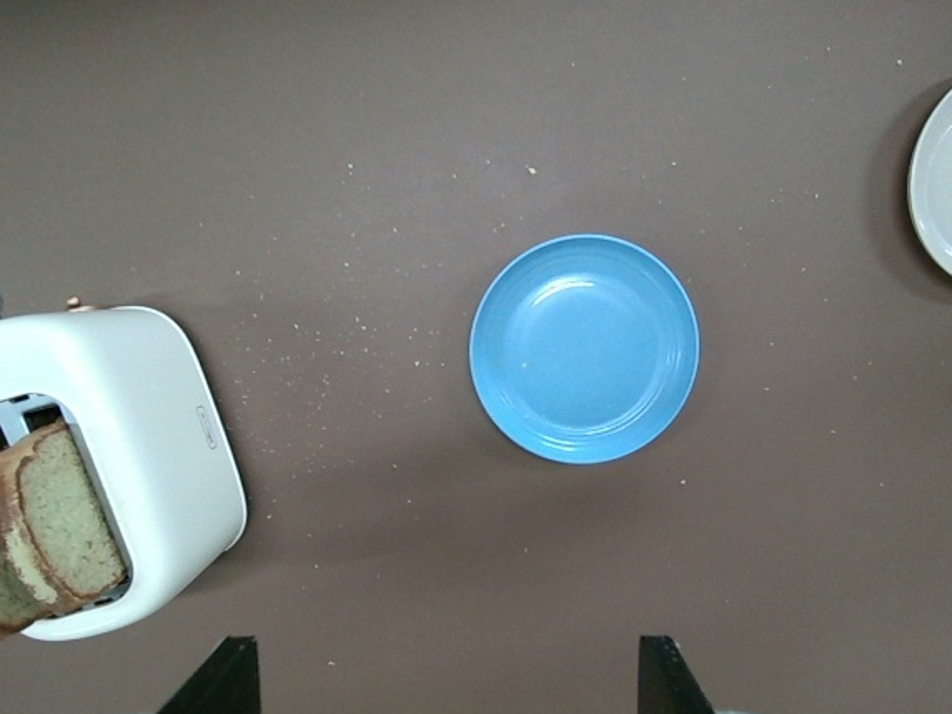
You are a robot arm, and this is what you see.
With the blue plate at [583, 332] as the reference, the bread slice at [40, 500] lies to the left in the picture.
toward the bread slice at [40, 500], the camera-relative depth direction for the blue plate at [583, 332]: closer
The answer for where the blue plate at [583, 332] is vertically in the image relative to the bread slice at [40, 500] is up.
